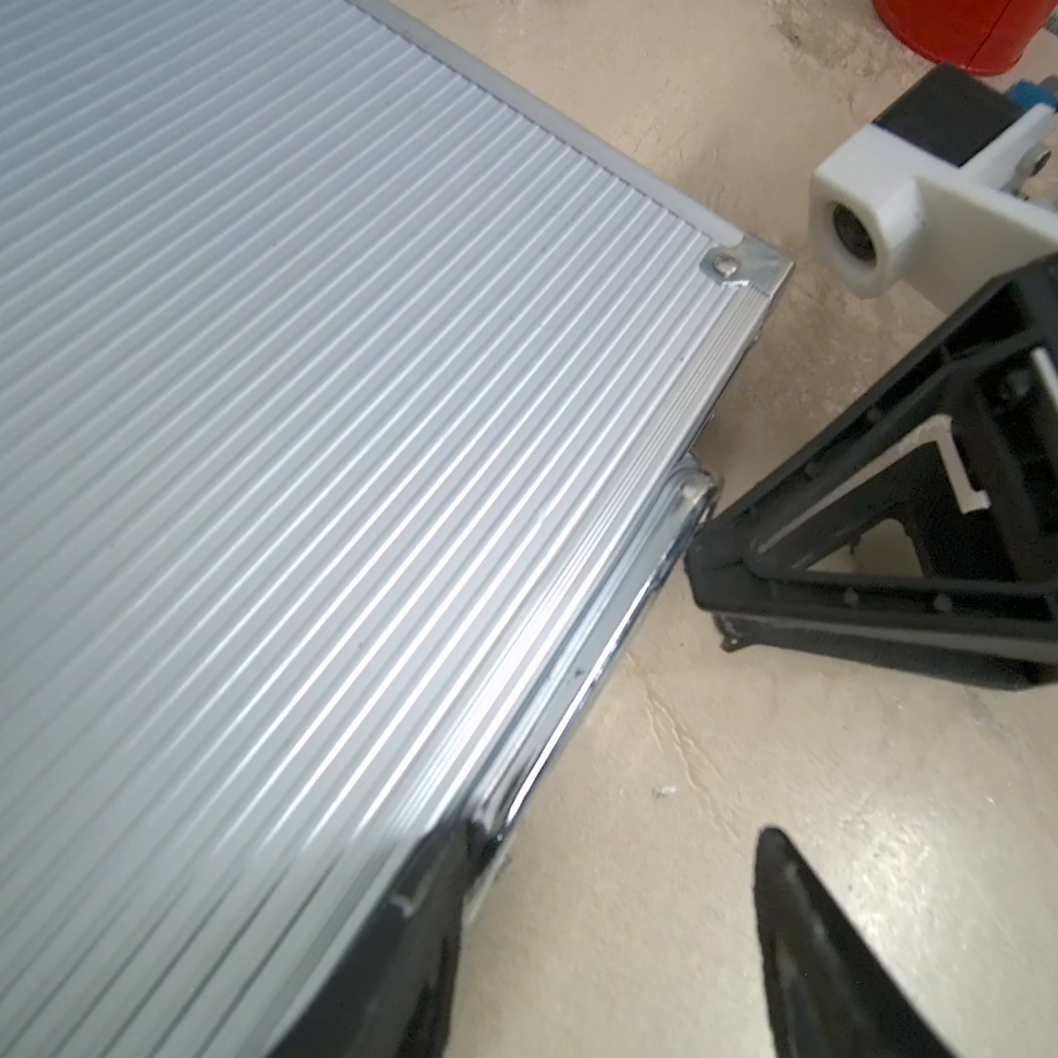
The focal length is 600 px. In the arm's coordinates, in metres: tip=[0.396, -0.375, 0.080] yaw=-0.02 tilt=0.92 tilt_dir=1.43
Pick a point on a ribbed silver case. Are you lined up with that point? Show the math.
Ribbed silver case: at (265, 356)
Spot straight below the gripper: (582, 841)
Gap right in the picture ≈ -0.075 m
Gap up in the picture ≈ 0.089 m
Picture right, in the arm's axes = (cos(yaw), sin(yaw)) = (cos(-0.02), sin(-0.02)) = (1.000, -0.020)
Picture up, in the arm's axes = (-sin(yaw), cos(yaw)) = (0.020, 1.000)
Move = gap right × picture right + gap up × picture up = -0.075 × (1.000, -0.020) + 0.089 × (0.020, 1.000) = (-0.073, 0.090) m
Goal = tip + move = (0.396, -0.375) + (-0.073, 0.090) = (0.323, -0.285) m
Distance to move = √((-0.073)² + 0.090²) = 0.116 m
Lined up (within 0.02 m)? 0.116 ≥ 0.02, so no
